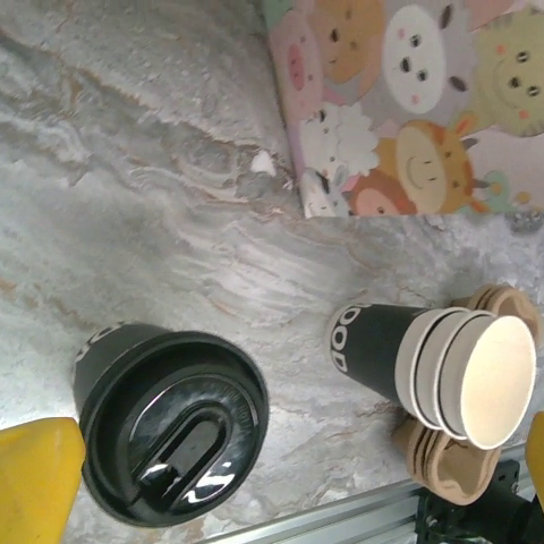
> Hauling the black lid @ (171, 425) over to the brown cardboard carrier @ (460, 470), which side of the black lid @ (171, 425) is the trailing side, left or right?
left
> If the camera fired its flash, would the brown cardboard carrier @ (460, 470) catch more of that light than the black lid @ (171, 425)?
no
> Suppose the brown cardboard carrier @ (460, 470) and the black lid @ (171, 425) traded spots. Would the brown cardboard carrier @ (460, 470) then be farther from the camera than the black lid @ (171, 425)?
no
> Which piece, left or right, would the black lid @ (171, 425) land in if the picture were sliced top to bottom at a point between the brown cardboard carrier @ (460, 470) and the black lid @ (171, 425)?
left
